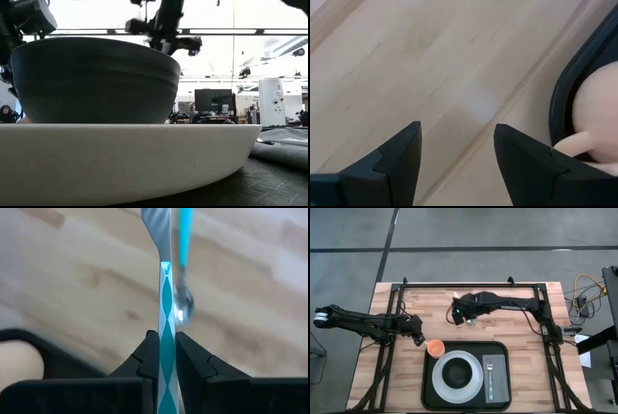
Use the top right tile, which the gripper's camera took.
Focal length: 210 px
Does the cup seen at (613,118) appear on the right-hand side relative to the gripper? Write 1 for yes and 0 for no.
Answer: 1
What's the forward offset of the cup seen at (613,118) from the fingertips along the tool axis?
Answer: 1.6 cm.
